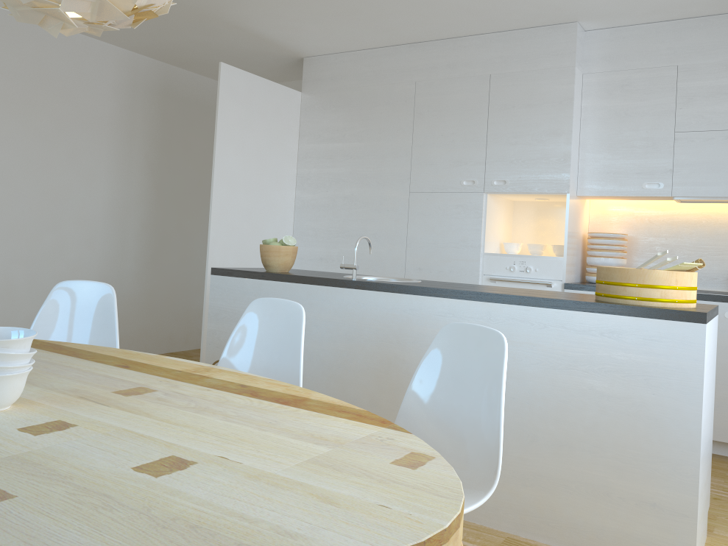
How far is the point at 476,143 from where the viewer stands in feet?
15.2

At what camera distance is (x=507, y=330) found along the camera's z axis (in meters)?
2.67

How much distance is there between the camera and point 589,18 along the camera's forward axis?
418 centimetres

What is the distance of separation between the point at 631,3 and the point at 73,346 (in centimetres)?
366

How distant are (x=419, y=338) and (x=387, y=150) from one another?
2489 millimetres

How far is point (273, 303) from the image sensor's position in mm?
2429

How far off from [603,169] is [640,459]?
2.48 metres

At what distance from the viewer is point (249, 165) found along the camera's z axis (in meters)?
5.02

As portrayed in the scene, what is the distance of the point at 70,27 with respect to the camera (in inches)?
59.8

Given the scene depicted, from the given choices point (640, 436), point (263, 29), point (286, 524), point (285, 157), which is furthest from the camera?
point (285, 157)

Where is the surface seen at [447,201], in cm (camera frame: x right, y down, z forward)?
(62, -53, 477)

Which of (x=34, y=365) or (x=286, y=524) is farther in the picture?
(x=34, y=365)

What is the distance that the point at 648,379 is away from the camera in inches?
94.1

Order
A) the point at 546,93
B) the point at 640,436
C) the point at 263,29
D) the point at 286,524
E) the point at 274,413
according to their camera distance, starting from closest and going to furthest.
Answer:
1. the point at 286,524
2. the point at 274,413
3. the point at 640,436
4. the point at 546,93
5. the point at 263,29

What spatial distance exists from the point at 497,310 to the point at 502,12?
2404 mm

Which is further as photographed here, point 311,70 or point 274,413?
point 311,70

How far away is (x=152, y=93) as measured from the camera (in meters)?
5.82

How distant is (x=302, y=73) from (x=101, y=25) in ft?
15.1

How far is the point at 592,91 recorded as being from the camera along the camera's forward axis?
4407 mm

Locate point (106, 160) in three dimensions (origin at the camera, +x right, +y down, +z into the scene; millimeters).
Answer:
(-2187, -959, 5487)

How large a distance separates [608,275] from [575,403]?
0.52m

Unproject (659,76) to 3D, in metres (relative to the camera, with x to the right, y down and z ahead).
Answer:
(1.93, -1.28, 4.18)

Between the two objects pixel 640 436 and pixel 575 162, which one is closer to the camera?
pixel 640 436
